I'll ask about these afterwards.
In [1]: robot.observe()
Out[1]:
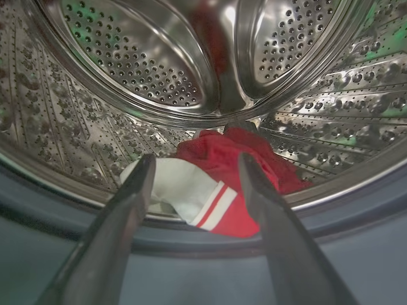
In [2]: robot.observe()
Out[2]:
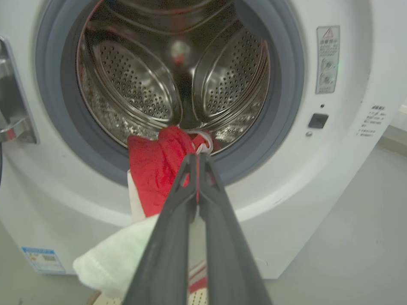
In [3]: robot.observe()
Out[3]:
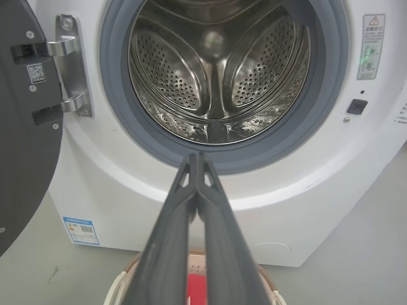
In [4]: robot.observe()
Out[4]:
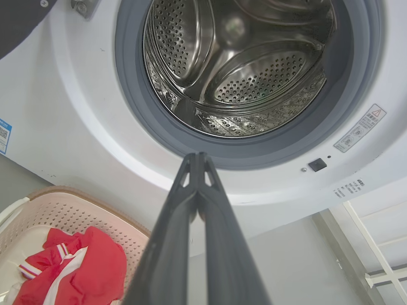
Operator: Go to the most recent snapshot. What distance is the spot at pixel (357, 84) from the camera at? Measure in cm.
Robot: 27 cm
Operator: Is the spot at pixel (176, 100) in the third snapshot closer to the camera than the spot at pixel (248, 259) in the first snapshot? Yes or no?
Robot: No
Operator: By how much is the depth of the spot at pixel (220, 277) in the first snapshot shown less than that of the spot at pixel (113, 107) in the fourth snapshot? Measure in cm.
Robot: 18 cm
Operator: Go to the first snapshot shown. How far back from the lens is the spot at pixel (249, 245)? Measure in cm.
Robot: 17 cm
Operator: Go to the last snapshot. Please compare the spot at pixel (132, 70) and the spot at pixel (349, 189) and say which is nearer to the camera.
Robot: The spot at pixel (132, 70)
